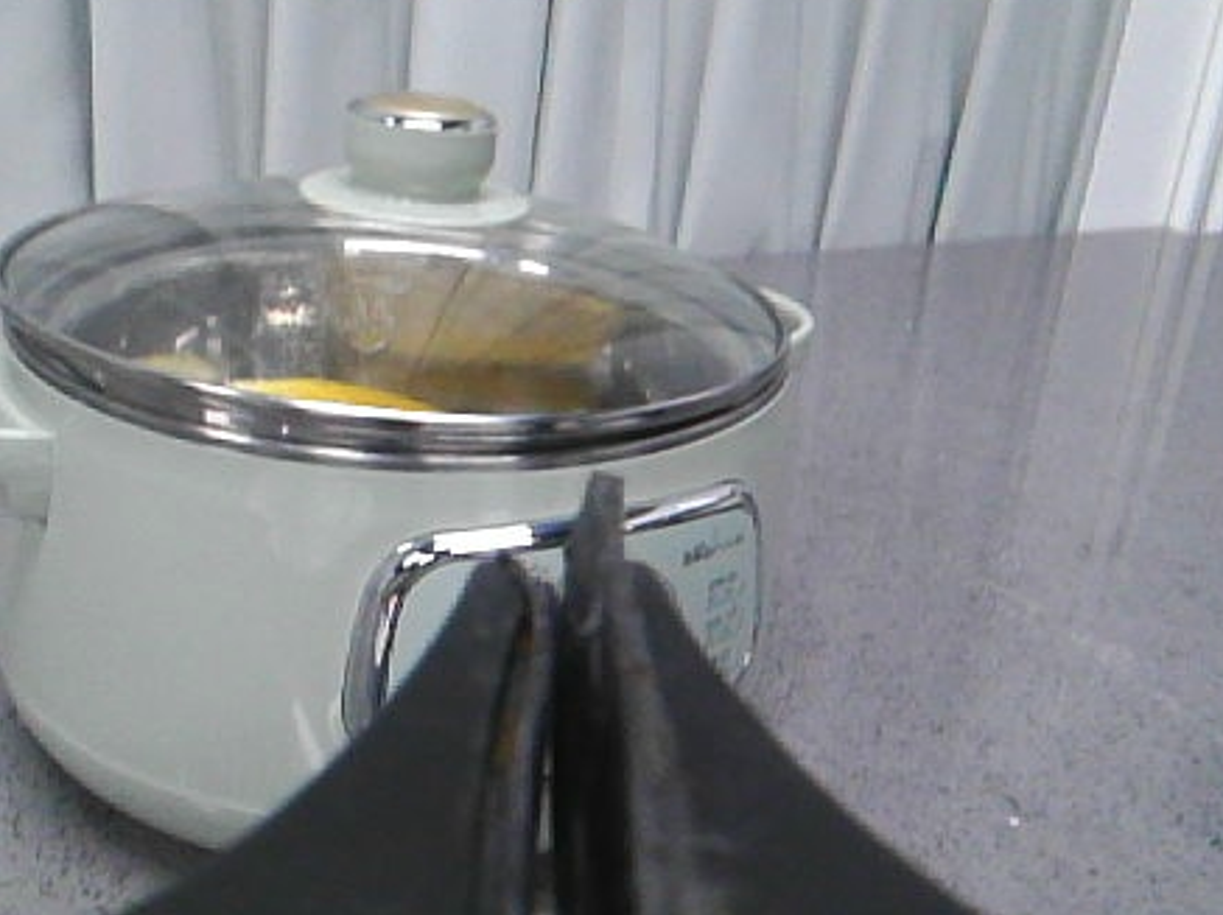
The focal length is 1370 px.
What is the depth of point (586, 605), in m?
0.118
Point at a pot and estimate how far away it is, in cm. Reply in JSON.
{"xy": [272, 404], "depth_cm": 32.8}
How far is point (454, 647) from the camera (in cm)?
10.5
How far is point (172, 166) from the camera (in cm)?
81.7
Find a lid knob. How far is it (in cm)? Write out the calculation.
Pixel: (421, 146)
Edges: (346, 139), (493, 154)
Apparent span = √((493 − 346)² + (154 − 139)²) = 148 px
True span ≈ 4.5 cm
Distance = focal length × true span / apparent span = 1370 × 4.5 / 148 = 41.7 cm
